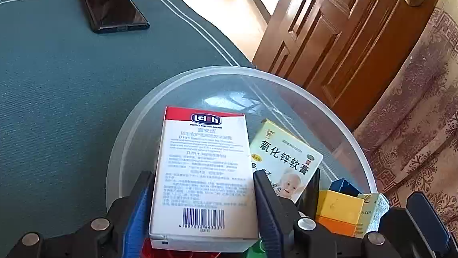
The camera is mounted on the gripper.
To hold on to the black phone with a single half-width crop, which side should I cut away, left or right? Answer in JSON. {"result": "right"}
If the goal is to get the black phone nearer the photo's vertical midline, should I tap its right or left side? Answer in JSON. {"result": "left"}
